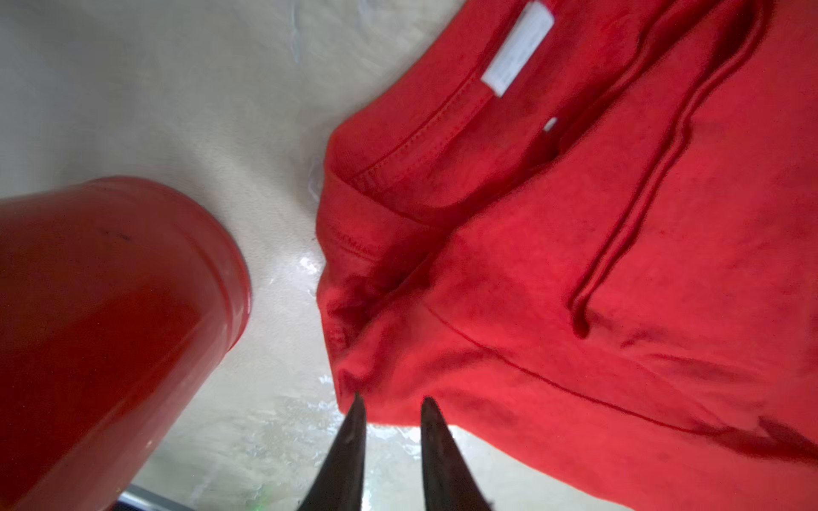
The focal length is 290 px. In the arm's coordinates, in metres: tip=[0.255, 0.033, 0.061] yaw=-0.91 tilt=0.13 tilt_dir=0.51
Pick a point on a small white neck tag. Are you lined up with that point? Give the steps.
Small white neck tag: at (535, 22)
Where the gripper would land: (391, 342)
Gap right in the picture ≈ 0.048 m
Gap up in the picture ≈ 0.114 m
Picture right, in the arm's axes = (cos(yaw), sin(yaw)) = (cos(-0.91), sin(-0.91)) = (0.614, -0.790)
Picture up, in the arm's axes = (-sin(yaw), cos(yaw)) = (0.790, 0.614)
Move = gap right * picture right + gap up * picture up = 0.048 * (0.614, -0.790) + 0.114 * (0.790, 0.614) = (0.120, 0.032) m
New position = tip + move = (0.255, 0.033) + (0.120, 0.032) = (0.375, 0.065) m
Distance to move = sqrt(0.120^2 + 0.032^2) = 0.124 m
Lined up (within 0.02 m)? 0.124 >= 0.02, so no
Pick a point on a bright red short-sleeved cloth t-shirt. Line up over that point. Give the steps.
Bright red short-sleeved cloth t-shirt: at (569, 277)
Where the gripper would land: (391, 342)
Gap right in the picture ≈ 0.075 m
Gap up in the picture ≈ 0.029 m
Picture right, in the arm's axes = (cos(yaw), sin(yaw)) = (cos(-0.91), sin(-0.91)) = (0.614, -0.790)
Picture up, in the arm's axes = (-sin(yaw), cos(yaw)) = (0.790, 0.614)
Move = gap right * picture right + gap up * picture up = 0.075 * (0.614, -0.790) + 0.029 * (0.790, 0.614) = (0.069, -0.041) m
New position = tip + move = (0.255, 0.033) + (0.069, -0.041) = (0.324, -0.008) m
Distance to move = sqrt(0.069^2 + (-0.041)^2) = 0.080 m
Lined up before moving (within 0.02 m)? 0.080 >= 0.02, so no
